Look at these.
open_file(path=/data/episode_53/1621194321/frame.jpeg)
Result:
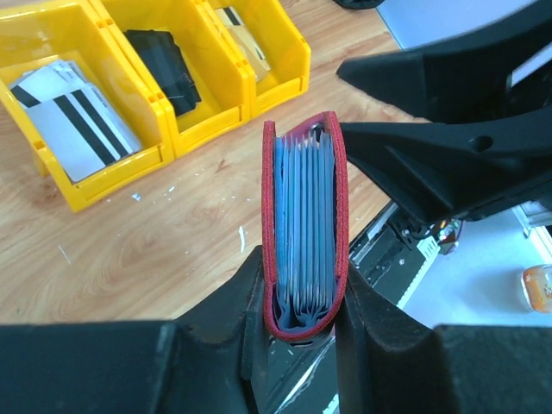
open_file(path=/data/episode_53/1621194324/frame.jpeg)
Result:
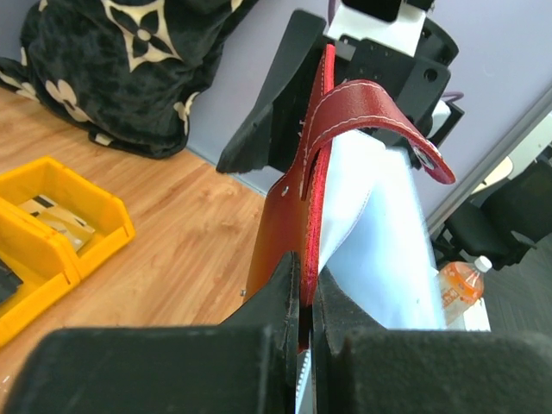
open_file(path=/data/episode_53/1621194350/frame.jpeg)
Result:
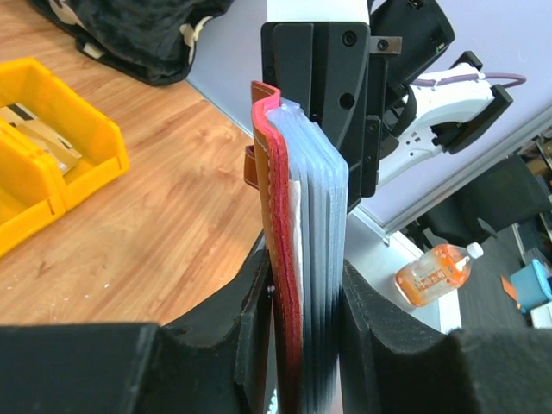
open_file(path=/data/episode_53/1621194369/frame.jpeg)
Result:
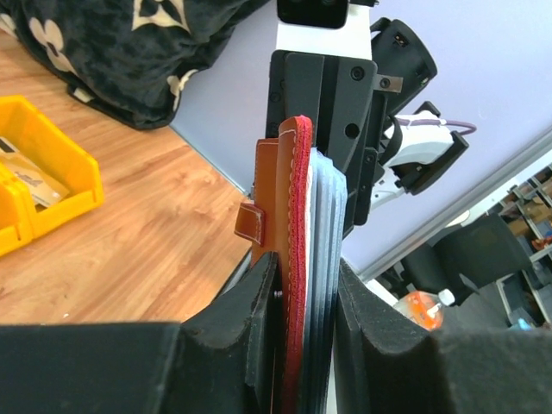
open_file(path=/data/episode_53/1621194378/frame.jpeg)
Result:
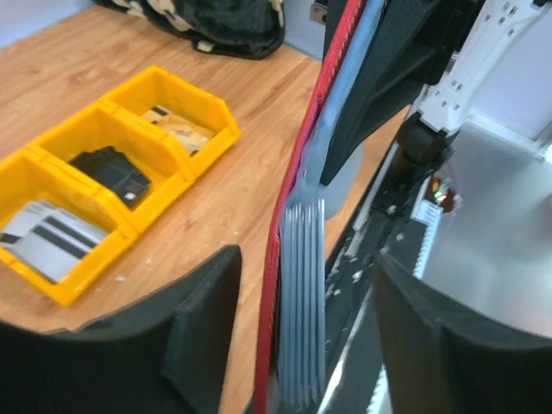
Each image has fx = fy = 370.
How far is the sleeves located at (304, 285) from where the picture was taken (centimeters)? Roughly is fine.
13 centimeters

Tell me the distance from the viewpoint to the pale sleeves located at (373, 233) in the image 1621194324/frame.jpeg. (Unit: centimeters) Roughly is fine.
15 centimeters

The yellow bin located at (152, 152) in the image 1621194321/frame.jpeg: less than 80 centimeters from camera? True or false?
True

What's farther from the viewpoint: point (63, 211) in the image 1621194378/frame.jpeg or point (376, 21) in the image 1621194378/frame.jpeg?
Point (63, 211) in the image 1621194378/frame.jpeg

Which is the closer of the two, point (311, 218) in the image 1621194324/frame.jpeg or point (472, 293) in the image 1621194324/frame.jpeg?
Point (311, 218) in the image 1621194324/frame.jpeg

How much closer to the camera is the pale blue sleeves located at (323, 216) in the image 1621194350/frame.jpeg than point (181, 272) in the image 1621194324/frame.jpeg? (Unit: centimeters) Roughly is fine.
57 centimeters

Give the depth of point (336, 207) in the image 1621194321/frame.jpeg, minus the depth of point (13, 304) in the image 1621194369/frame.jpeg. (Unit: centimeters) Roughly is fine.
-34 centimeters

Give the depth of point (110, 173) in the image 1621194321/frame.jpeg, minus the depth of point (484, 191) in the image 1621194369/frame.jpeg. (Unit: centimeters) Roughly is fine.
-40 centimeters

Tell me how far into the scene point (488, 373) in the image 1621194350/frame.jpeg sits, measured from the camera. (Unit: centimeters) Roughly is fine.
3 centimeters

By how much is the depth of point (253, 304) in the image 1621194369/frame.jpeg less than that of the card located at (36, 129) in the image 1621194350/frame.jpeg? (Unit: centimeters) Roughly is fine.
45 centimeters

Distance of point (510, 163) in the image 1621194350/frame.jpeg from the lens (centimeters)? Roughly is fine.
262 centimeters

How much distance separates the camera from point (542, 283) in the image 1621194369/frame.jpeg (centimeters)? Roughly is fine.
429 centimeters

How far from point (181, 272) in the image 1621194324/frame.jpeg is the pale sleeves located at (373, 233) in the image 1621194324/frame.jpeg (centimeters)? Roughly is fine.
56 centimeters

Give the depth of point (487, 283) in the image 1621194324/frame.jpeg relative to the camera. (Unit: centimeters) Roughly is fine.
287 centimeters

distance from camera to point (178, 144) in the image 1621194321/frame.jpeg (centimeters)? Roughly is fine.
44 centimeters

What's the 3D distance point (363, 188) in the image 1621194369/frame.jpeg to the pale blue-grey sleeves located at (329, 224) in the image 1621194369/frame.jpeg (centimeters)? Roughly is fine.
12 centimeters

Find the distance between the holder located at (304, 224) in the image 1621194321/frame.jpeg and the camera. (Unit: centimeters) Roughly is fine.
11 centimeters

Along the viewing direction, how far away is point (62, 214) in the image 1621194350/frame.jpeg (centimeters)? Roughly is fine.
47 centimeters

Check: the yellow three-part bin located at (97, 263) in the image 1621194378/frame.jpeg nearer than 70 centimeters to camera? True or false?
True

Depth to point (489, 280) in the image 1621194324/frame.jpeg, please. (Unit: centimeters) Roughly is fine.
291 centimeters

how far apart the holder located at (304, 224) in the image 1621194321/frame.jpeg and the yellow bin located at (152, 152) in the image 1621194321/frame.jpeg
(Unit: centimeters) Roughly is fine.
34 centimeters

